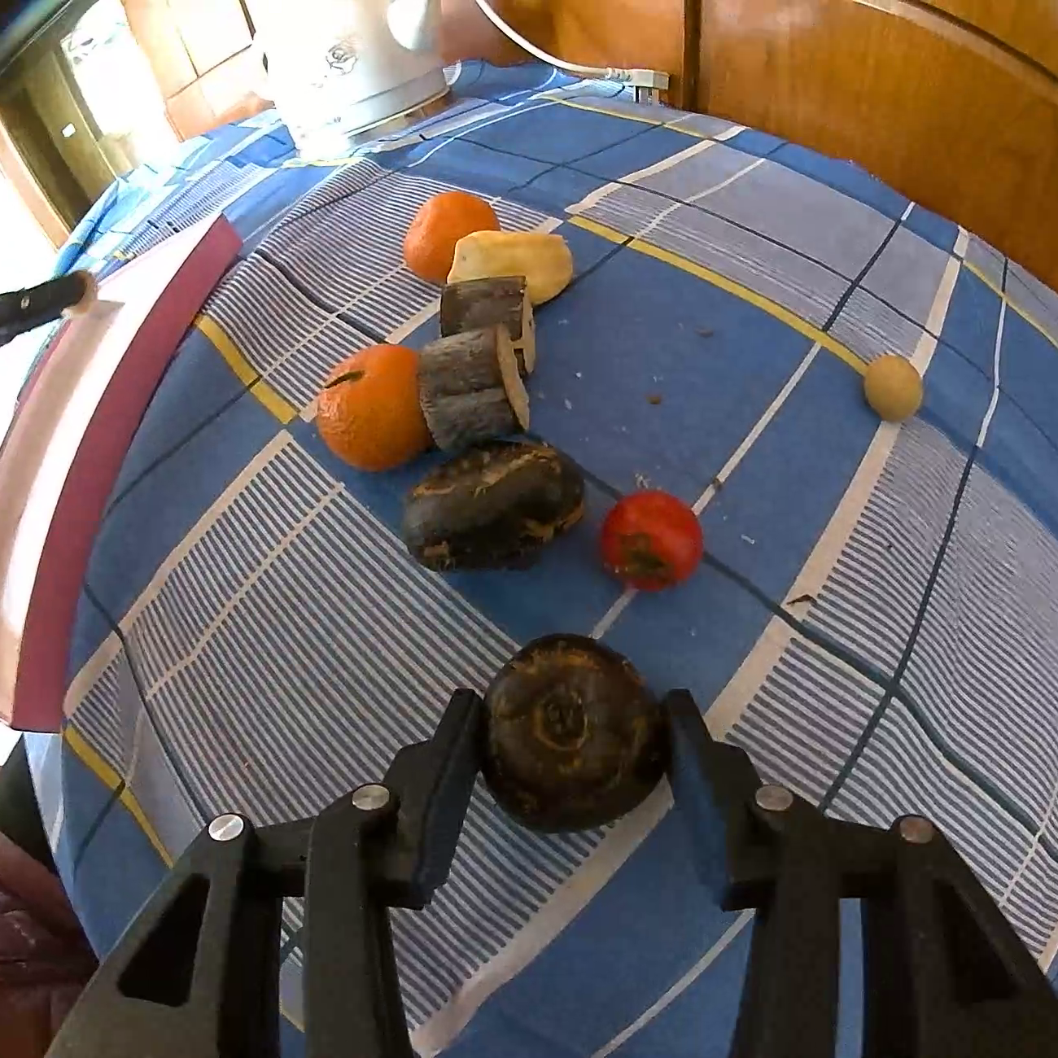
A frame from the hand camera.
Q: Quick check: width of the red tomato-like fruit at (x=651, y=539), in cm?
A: 2.6 cm
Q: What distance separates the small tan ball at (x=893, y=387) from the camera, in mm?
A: 141 mm
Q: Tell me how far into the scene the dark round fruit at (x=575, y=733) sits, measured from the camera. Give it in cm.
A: 10.1 cm
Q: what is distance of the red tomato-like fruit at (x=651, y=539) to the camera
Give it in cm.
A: 11.7 cm
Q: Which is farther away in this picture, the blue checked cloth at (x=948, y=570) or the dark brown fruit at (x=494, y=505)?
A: The blue checked cloth
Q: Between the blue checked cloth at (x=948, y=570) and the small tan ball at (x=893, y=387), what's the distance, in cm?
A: 6.6 cm
